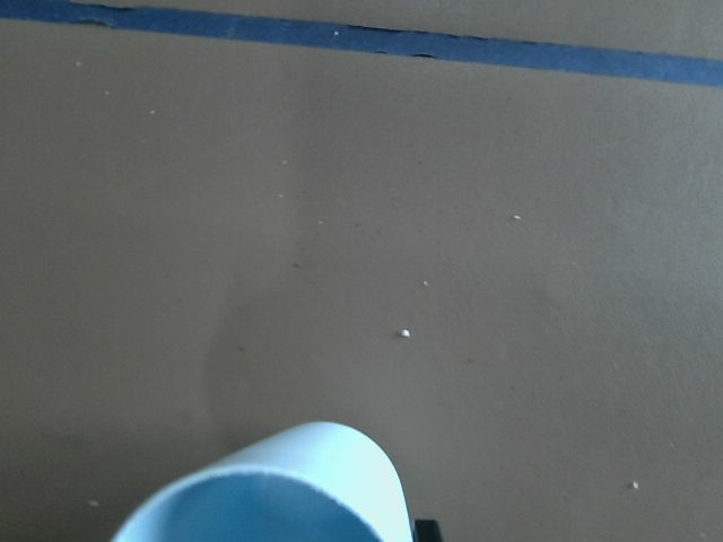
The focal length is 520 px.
From the camera, how far is point (650,510), in mm? A rough figure will do. Reply in plain English.
Answer:
Approximately 193 mm.
Please tell me the depth of point (506,460) as seen from the camera. Measure in mm. A rough figure will do. Reply in plain English.
Answer:
Its depth is about 197 mm.
Give me the range from the camera to point (437,273). Measure in mm. A rough figure will do. Reply in plain English.
Answer:
I'd estimate 200 mm.
In three-dimensional space, how far apart are point (456,339) and point (33,55), in mm? A rough figure will do. Reply in plain English.
Answer:
206 mm
